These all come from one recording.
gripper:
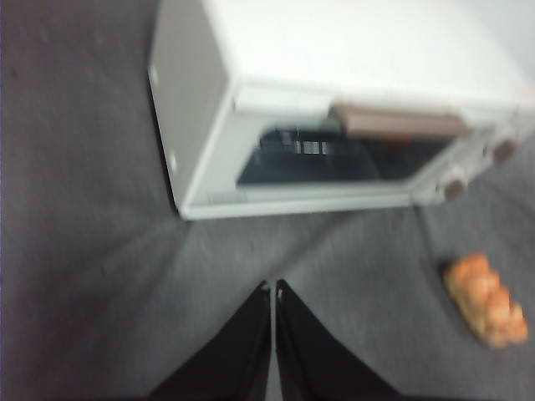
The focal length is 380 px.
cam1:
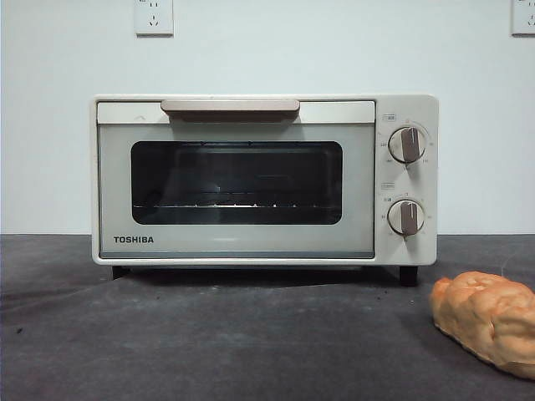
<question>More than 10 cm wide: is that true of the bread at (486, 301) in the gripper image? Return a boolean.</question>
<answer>False</answer>
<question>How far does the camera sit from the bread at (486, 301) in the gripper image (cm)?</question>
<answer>43.2 cm.</answer>
